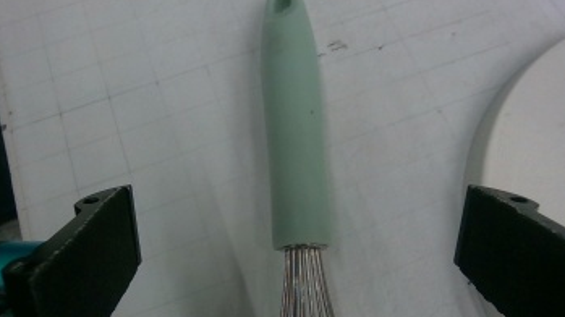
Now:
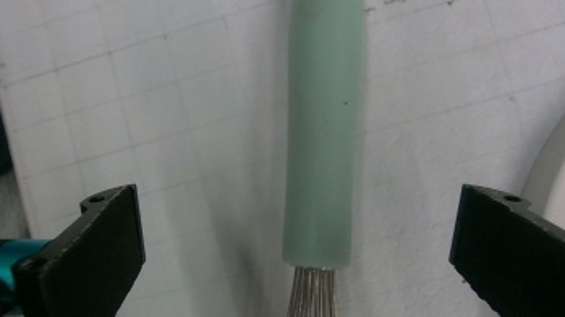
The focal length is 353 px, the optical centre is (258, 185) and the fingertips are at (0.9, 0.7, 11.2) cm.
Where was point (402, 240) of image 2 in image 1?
[374, 231]
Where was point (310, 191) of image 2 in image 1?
[291, 182]
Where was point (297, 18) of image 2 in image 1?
[266, 57]
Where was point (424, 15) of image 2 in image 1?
[363, 56]
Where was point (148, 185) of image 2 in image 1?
[144, 204]
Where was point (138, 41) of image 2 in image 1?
[134, 87]
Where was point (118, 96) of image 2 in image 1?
[117, 131]
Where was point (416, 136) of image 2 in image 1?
[372, 145]
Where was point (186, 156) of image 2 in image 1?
[179, 176]
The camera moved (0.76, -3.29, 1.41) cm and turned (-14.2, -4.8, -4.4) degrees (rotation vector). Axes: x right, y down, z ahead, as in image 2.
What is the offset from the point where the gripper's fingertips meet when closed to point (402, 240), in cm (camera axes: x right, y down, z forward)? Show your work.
In image 1: (374, 231)
Lens distortion: small
Corrected for the turn = (374, 231) rotated by (14.2, 4.8, 4.4) degrees = (407, 153)
Parallax in y = 153 − 240 = -87 px
Pixels from centre = 153 − 185 = -32 px
Depth = (focal length × move down − pixels from centre × move ahead) ÷ parallax = (353 × (-3.29) − (-32) × 1.41) ÷ (-87) = (-1161.37 − (-45.12)) ÷ (-87) = -1116.25 ÷ (-87) = 12.8 cm
Right of the camera = (x − centre x) × depth ÷ focal length = (402 − 258) × 12.8 ÷ 353 = 5.2 cm
Down from the camera = (y − centre y) × depth ÷ focal length = (240 − 185) × 12.8 ÷ 353 = 2.0 cm
From the fingertips = (right, down, depth) − fingertips = (5.2, 2.0, 12.8) − (0.9, 0.7, 11.2) = (4.3, 1.3, 1.6) cm
Between the fingers? maybe
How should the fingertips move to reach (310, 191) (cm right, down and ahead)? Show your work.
In image 1: (291, 182)
Lens distortion: small
Corrected for the turn = (291, 182) rotated by (14.2, 4.8, 4.4) degrees = (326, 96)
Parallax in y = 96 − 191 = -95 px
Pixels from centre = 96 − 185 = -89 px
Depth = (focal length × move down − pixels from centre × move ahead) ÷ parallax = (353 × (-3.29) − (-89) × 1.41) ÷ (-95) = (-1161.37 − (-125.49)) ÷ (-95) = -1035.88 ÷ (-95) = 10.9 cm
Right of the camera = (x − centre x) × depth ÷ focal length = (310 − 258) × 10.9 ÷ 353 = 1.6 cm
Down from the camera = (y − centre y) × depth ÷ focal length = (191 − 185) × 10.9 ÷ 353 = 0.2 cm
From the fingertips = (right, down, depth) − fingertips = (1.6, 0.2, 10.9) − (0.9, 0.7, 11.2) = (0.7, -0.5, -0.3) cm
Between the fingers? yes
